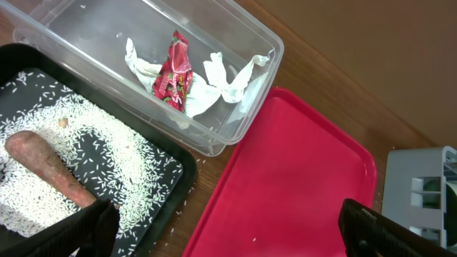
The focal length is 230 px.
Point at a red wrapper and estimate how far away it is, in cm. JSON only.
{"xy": [173, 68], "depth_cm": 34.7}
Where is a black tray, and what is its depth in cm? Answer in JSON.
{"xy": [178, 168], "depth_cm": 33.9}
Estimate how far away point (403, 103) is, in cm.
53.6
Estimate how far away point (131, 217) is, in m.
0.301
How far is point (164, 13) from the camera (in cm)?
38.7
